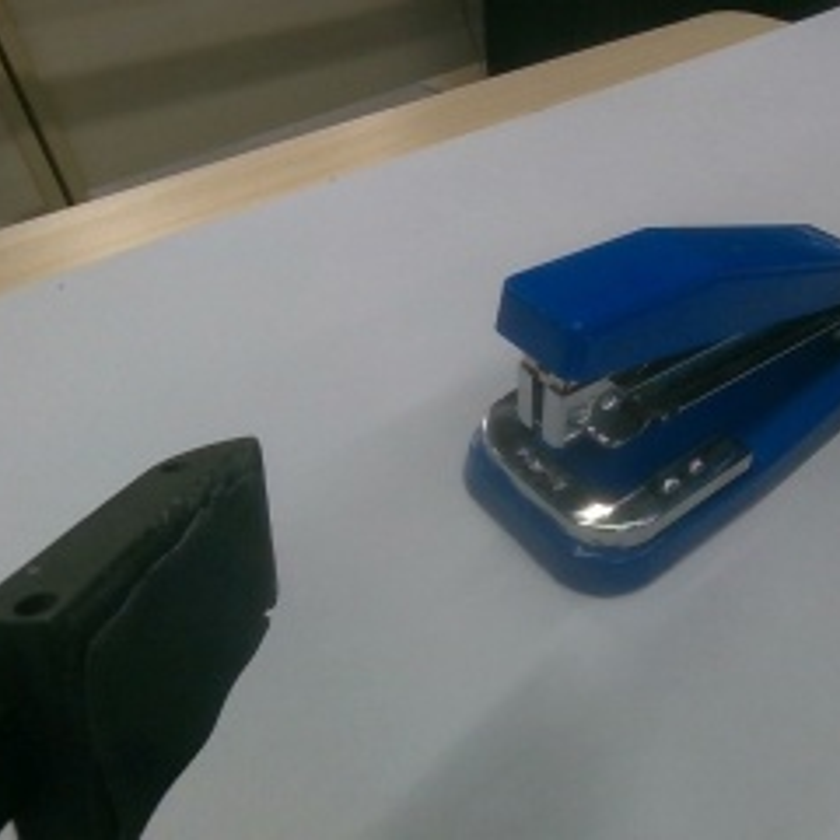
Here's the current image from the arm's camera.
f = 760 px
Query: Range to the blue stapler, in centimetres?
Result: It's roughly 16.7 cm from the lens.
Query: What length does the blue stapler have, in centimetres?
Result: Probably 11.4 cm.
